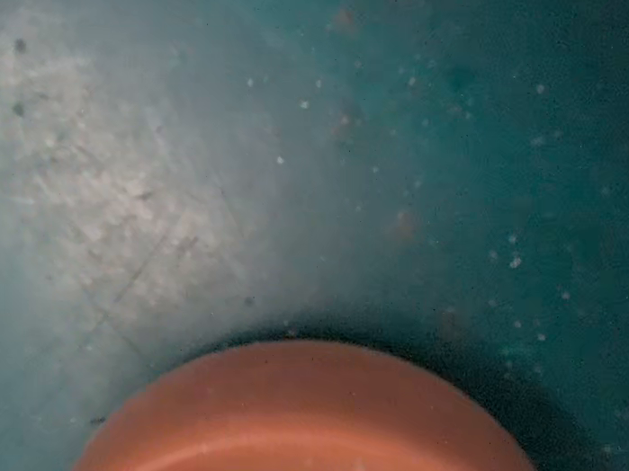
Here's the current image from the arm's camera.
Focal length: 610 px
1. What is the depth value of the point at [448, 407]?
8.2 centimetres
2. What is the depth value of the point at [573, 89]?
8.5 centimetres
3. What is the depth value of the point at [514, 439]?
9.0 centimetres
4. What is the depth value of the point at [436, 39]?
8.5 centimetres
